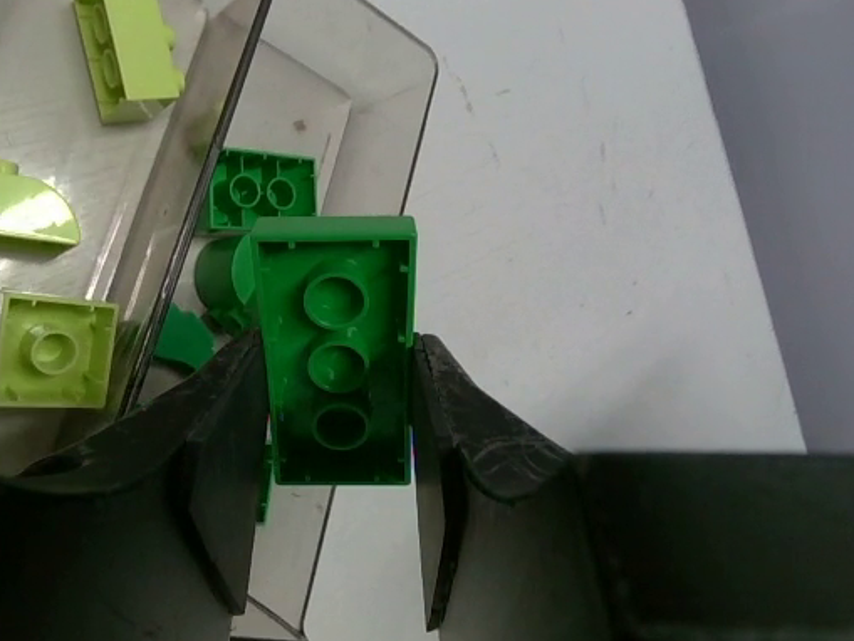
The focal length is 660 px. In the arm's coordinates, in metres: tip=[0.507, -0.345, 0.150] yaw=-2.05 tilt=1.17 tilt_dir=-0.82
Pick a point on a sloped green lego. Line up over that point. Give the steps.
Sloped green lego: pixel (334, 276)
Where the gripper would land: (341, 347)
Error right in the picture ≈ -0.015 m
Error up in the picture ≈ 0.012 m
Picture right, in the arm's axes = (cos(yaw), sin(yaw)) = (cos(-2.05), sin(-2.05)) = (-0.461, -0.887)
Picture up, in the arm's axes = (-sin(yaw), cos(yaw)) = (0.887, -0.461)
Move = error right * picture right + error up * picture up = -0.015 * (-0.461, -0.887) + 0.012 * (0.887, -0.461) = (0.018, 0.008) m
New position = tip + move = (0.507, -0.345) + (0.018, 0.008) = (0.525, -0.337) m
Distance to move = sqrt(0.018^2 + 0.008^2) = 0.01970 m
Lined up to begin with (within 0.02 m)? 0.01970 < 0.02, so yes
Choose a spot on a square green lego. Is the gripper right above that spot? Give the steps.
Square green lego: pixel (51, 358)
Where the gripper would land: (341, 347)
Error right in the picture ≈ -0.043 m
Error up in the picture ≈ -0.001 m
Picture right, in the arm's axes = (cos(yaw), sin(yaw)) = (cos(-2.05), sin(-2.05)) = (-0.461, -0.887)
Picture up, in the arm's axes = (-sin(yaw), cos(yaw)) = (0.887, -0.461)
Move = error right * picture right + error up * picture up = -0.043 * (-0.461, -0.887) + (-0.001) * (0.887, -0.461) = (0.019, 0.039) m
New position = tip + move = (0.507, -0.345) + (0.019, 0.039) = (0.526, -0.306) m
Distance to move = sqrt(0.019^2 + 0.039^2) = 0.043 m
Lined up (within 0.02 m)? 0.043 >= 0.02, so no
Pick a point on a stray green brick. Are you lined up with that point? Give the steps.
Stray green brick: pixel (185, 341)
Where the gripper would land: (341, 347)
Error right in the picture ≈ 0.007 m (measured in the arm's xy plane; from this camera angle, the point appears left of the landing spot)
Error up in the picture ≈ 0.007 m
Picture right, in the arm's axes = (cos(yaw), sin(yaw)) = (cos(-2.05), sin(-2.05)) = (-0.461, -0.887)
Picture up, in the arm's axes = (-sin(yaw), cos(yaw)) = (0.887, -0.461)
Move = error right * picture right + error up * picture up = 0.007 * (-0.461, -0.887) + 0.007 * (0.887, -0.461) = (0.003, -0.009) m
New position = tip + move = (0.507, -0.345) + (0.003, -0.009) = (0.510, -0.354) m
Distance to move = sqrt(0.003^2 + (-0.009)^2) = 0.009 m
Lined up (within 0.02 m)? 0.009 < 0.02, so yes
